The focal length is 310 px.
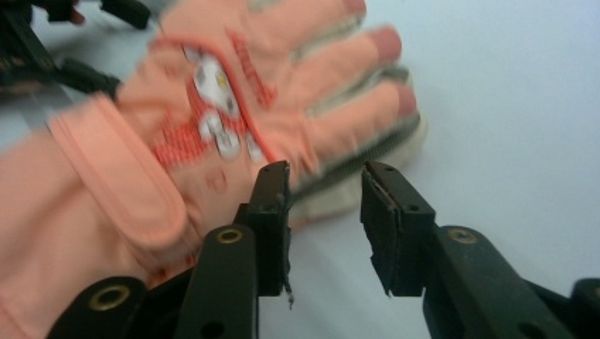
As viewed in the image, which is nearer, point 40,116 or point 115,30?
point 40,116

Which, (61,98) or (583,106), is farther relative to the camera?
(61,98)

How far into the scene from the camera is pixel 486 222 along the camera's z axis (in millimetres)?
165

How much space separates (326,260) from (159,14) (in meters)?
0.290

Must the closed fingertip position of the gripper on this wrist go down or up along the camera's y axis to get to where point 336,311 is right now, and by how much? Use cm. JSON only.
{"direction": "down", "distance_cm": 6.4}

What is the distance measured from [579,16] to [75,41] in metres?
0.442

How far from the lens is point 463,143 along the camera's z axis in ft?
0.630

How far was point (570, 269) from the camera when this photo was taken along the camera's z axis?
14.9 cm

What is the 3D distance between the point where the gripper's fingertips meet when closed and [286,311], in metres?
0.080

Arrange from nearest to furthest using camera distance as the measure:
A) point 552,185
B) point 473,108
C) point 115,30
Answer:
1. point 552,185
2. point 473,108
3. point 115,30

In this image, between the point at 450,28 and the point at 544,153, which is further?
the point at 450,28

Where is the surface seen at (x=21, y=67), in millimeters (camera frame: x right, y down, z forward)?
(-192, -71, 211)

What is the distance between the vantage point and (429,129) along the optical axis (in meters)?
0.200

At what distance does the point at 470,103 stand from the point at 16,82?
0.310 meters

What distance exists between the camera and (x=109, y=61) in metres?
0.278

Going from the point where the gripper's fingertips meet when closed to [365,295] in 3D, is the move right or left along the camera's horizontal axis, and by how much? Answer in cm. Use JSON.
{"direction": "right", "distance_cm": 2.5}

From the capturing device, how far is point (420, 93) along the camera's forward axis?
0.217m

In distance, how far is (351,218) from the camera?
0.575ft

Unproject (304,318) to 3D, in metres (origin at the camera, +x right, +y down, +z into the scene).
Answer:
(0.003, 0.075, 0.153)

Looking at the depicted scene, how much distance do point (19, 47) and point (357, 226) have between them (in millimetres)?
257

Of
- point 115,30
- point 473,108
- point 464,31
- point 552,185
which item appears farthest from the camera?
point 115,30

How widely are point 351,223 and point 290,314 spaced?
0.057m

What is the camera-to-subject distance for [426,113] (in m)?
0.207

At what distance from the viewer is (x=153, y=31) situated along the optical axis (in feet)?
0.962

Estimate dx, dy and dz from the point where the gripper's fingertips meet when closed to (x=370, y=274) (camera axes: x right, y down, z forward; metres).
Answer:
(0.028, 0.048, 0.046)

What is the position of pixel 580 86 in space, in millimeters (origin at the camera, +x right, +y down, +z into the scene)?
(189, -56, 206)
